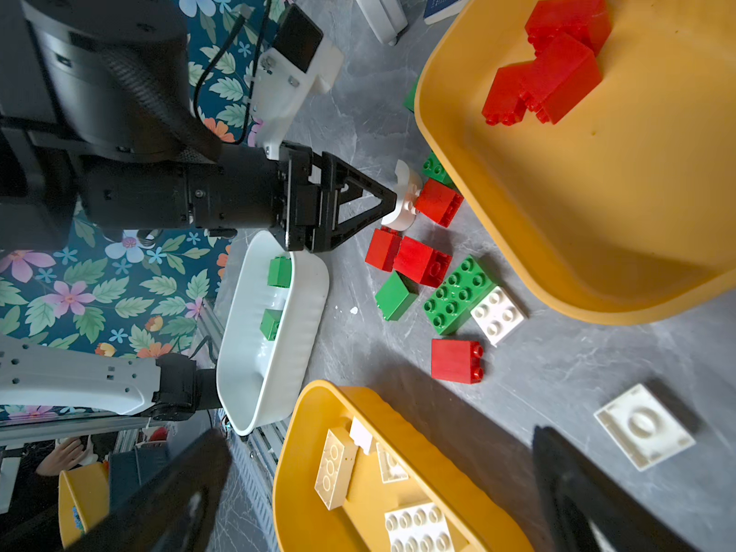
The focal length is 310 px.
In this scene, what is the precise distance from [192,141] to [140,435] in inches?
44.03

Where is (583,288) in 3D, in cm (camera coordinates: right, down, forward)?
(14.4, 0.8, 20.4)

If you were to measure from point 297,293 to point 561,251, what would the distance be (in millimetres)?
277

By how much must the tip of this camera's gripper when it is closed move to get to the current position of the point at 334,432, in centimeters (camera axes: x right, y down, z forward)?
(-3.6, 10.8, 23.9)

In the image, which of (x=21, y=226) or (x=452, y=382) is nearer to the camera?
(x=21, y=226)

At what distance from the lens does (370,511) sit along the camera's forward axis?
315 millimetres

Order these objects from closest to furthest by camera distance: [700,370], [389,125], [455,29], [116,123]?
[116,123], [700,370], [455,29], [389,125]

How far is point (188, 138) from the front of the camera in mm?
150

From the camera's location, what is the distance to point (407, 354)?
12.24 inches

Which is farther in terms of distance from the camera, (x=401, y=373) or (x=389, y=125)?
(x=389, y=125)

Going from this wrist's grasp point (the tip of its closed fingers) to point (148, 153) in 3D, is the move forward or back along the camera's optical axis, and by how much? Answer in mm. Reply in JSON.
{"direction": "forward", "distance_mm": 50}

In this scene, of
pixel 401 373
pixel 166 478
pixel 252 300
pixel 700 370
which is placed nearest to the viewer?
pixel 166 478

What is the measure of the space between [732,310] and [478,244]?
15.4 cm

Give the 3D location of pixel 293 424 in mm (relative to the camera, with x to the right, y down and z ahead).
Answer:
(-76, 145, 327)

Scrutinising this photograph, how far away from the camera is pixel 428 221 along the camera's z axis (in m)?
0.317

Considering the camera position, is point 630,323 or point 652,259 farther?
point 652,259

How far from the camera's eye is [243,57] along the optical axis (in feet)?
2.381

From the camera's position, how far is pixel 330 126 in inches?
19.36

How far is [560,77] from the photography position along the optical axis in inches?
8.28

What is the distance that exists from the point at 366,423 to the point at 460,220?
18.7 centimetres

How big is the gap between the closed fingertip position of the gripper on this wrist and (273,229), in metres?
0.165

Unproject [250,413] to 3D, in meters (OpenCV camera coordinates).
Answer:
(-0.167, 0.185, 0.453)

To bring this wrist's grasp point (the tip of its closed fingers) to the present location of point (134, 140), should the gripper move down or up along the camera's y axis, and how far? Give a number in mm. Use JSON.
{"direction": "up", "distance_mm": 105}

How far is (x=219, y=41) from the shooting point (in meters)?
0.691

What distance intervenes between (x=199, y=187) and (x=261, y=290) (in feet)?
1.092

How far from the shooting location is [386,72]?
16.02 inches

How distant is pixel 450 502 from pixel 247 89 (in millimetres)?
860
